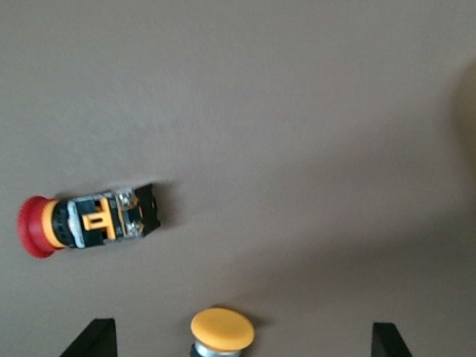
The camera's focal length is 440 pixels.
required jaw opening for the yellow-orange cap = 38 millimetres
